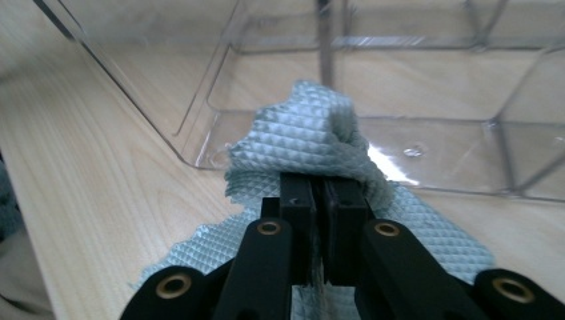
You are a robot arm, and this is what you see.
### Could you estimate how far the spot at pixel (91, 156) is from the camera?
~0.182 meters

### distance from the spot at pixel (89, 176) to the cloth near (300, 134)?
~0.148 meters

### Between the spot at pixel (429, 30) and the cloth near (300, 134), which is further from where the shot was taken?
The spot at pixel (429, 30)

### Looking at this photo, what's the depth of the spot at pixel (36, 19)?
~0.292 meters

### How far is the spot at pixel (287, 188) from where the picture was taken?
~0.085 meters

